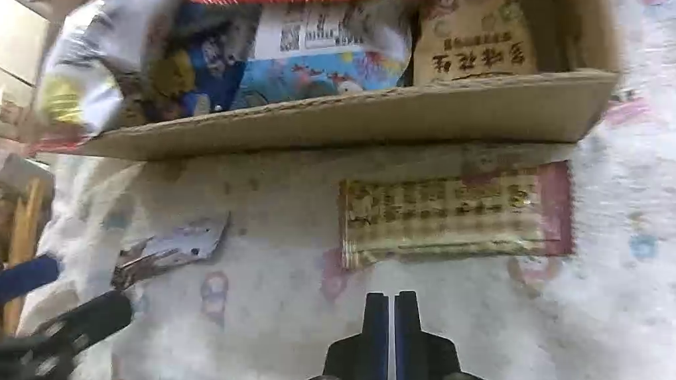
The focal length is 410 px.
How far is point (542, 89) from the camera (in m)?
0.086
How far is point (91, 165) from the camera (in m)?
0.280
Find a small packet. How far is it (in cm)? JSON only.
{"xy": [519, 210], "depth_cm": 15.3}
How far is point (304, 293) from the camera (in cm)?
17.5
